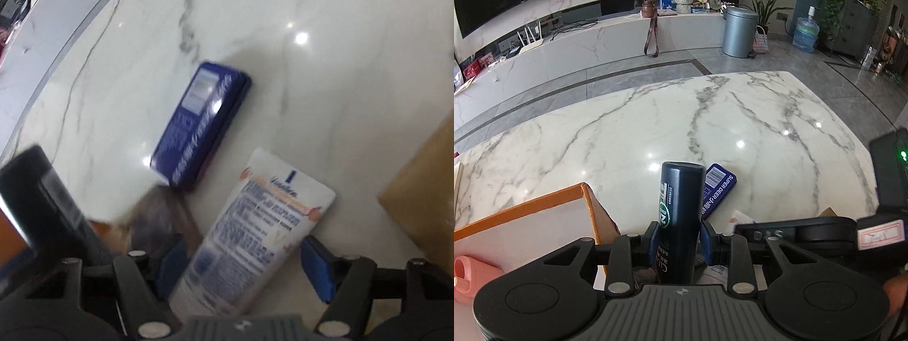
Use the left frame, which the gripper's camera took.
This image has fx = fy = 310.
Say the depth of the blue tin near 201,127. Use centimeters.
19.8 centimeters.
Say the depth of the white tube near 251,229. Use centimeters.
15.5 centimeters.
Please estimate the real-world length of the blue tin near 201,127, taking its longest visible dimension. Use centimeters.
8.9 centimeters.
